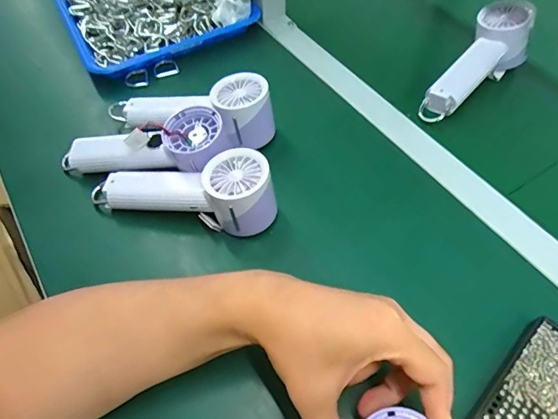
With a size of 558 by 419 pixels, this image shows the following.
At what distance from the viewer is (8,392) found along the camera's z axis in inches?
12.02

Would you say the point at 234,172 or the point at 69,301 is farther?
the point at 234,172

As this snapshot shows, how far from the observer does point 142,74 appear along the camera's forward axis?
563 mm

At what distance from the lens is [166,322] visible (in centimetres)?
30.2

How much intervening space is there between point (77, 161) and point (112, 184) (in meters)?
0.065

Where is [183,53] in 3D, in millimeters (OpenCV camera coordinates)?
(-131, -213, 577)

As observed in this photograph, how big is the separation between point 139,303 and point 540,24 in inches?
44.95

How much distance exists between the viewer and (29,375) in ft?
1.011

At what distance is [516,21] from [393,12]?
1.234 feet

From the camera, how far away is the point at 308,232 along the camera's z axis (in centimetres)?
46.7

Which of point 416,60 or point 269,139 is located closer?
point 269,139

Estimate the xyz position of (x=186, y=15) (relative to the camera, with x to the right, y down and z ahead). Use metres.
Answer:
(-0.131, -0.273, 0.597)

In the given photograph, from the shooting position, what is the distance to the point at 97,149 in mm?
455

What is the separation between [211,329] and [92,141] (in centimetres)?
28.0

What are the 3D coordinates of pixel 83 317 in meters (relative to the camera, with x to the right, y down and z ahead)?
(-0.144, 0.079, 0.309)

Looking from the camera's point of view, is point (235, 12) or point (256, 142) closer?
point (256, 142)

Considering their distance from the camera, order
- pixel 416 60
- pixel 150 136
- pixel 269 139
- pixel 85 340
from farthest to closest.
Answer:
pixel 416 60 > pixel 269 139 > pixel 150 136 > pixel 85 340

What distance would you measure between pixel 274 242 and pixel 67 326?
21.0 cm

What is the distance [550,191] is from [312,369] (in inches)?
15.90

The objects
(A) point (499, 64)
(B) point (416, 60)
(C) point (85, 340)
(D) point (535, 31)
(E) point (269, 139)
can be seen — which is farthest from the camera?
(D) point (535, 31)

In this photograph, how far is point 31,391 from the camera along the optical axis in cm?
30.8

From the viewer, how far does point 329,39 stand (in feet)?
2.721

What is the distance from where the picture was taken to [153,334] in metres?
0.305
